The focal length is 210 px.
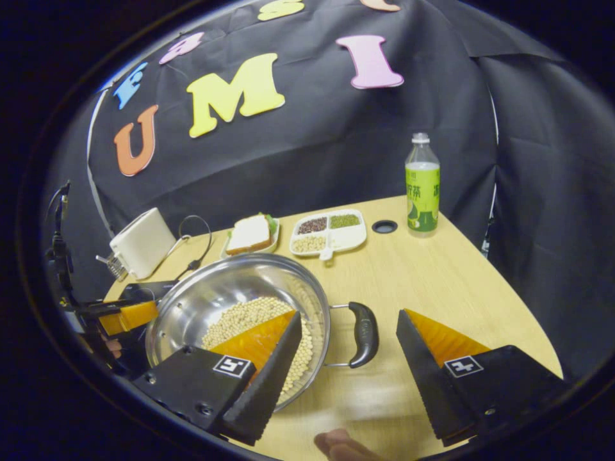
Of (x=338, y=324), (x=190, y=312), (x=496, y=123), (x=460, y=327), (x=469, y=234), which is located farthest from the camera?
(x=469, y=234)

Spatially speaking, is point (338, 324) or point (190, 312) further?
point (190, 312)

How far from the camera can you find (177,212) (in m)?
0.733

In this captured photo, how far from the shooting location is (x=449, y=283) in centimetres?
23.2

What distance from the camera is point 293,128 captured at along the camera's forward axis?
0.583 metres

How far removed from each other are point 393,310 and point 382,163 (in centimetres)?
54.9

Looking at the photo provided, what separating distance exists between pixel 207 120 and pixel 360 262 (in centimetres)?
72.0

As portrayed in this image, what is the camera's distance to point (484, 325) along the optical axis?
149 millimetres

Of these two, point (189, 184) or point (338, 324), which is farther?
point (189, 184)

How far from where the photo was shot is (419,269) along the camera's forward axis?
0.915ft

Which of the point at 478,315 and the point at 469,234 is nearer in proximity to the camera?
the point at 478,315

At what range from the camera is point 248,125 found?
0.583 metres

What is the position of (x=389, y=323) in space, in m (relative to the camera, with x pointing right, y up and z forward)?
(0.097, -0.132, 0.217)

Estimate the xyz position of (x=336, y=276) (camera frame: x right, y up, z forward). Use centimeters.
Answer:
(4.6, -8.7, 32.6)

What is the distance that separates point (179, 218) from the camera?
0.744 m

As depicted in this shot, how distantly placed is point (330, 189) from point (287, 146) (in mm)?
221

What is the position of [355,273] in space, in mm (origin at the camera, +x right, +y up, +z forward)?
(77, -79, 320)

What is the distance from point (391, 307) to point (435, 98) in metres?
0.715

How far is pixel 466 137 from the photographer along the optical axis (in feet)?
1.555

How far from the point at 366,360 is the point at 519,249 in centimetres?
72.1

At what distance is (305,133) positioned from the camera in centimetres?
58.9

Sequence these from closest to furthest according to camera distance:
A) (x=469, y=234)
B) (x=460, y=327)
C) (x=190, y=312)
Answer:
(x=460, y=327)
(x=190, y=312)
(x=469, y=234)

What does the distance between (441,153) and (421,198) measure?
0.417m
